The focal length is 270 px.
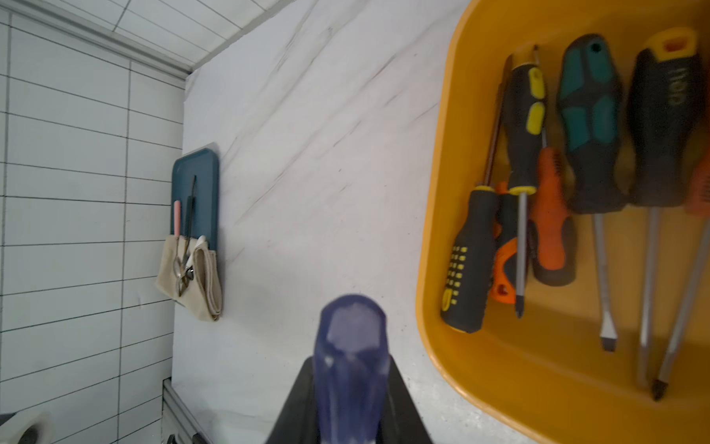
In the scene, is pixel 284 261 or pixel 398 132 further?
pixel 284 261

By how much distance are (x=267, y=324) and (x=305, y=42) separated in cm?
38.0

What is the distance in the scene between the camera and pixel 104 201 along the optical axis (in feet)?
1.820

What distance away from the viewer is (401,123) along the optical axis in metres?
0.265

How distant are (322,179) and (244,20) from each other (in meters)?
0.337

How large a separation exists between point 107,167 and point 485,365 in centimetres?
75.1

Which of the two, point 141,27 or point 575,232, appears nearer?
point 575,232

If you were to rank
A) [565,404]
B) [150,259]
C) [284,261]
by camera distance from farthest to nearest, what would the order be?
[150,259] → [284,261] → [565,404]

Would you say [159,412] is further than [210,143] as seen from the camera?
Yes

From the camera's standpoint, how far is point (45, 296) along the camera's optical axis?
0.494m

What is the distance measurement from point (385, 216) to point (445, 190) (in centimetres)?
9.7

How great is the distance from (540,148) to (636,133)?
4.3 cm

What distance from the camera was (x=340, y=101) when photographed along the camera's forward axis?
31.5 centimetres

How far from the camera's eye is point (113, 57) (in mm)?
548

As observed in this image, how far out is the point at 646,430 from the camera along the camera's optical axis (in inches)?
5.59

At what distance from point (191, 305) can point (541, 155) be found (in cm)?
59.8

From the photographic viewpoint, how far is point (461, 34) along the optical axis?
6.53 inches

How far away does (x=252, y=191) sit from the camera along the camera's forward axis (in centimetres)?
43.2

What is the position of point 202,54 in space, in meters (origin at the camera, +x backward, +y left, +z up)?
(-0.568, 0.335, 0.341)

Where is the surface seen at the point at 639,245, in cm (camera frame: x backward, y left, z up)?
(-16.0, -16.9, -1.3)

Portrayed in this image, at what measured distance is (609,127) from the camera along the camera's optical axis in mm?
151

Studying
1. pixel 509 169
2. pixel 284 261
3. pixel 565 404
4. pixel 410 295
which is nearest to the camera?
pixel 565 404

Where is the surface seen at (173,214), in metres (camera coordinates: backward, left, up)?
(-0.625, 0.434, 0.016)
